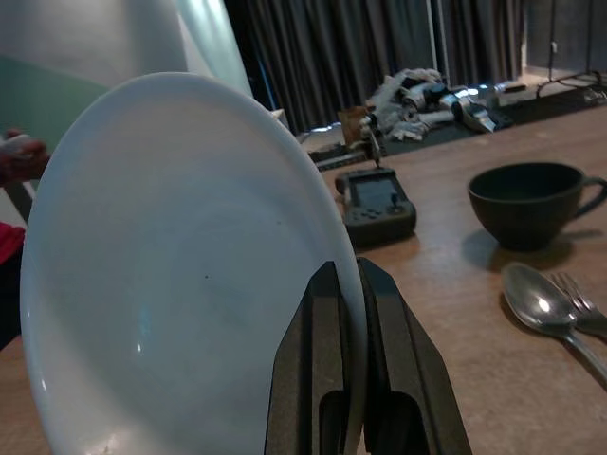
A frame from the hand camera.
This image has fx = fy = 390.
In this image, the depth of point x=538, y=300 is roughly 291mm.
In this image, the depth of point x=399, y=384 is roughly 66mm.
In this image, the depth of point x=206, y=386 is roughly 141mm.
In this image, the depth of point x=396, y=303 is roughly 80mm.
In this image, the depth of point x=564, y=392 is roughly 233mm.
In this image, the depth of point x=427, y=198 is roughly 534mm.
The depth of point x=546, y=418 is 222mm.
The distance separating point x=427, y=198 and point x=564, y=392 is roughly 331mm.
